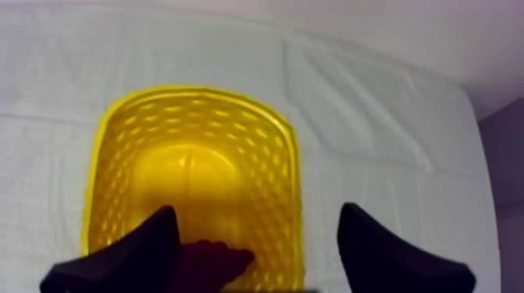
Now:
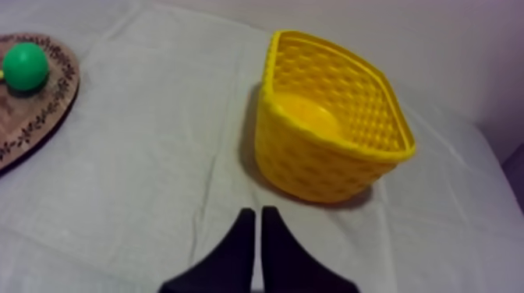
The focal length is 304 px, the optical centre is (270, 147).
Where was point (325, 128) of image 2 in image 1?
[220, 188]
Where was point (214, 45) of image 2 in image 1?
[81, 72]
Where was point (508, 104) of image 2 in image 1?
[505, 65]
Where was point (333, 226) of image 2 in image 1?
out of view
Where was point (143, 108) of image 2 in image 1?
[13, 220]
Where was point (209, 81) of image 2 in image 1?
[72, 150]
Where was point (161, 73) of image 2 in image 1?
[23, 154]
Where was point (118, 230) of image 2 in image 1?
out of view
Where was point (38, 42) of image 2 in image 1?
out of view
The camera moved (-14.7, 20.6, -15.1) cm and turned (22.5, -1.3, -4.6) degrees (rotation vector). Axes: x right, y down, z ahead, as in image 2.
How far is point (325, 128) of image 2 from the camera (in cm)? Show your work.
Match in image 1: (220, 188)
Lens distortion: small
Without the rotation = (220, 188) rotated by (-22.5, 1.3, 4.6) degrees = (212, 318)
Shift in y = 318 − 128 = 190 px
Pixels from centre = 318 − 147 = 171 px
Depth = (focal length × move down − pixels from centre × move ahead) / shift = (304 × 20.6 − 171 × (-15.1)) / 190 = (6262.4 − (-2582.1)) / 190 = 8844.5 / 190 = 46.5 cm
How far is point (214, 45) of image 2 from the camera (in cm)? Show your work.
Match in image 1: (81, 72)
Lens distortion: too large to triangulate
Estimated depth ≈ 52.5 cm
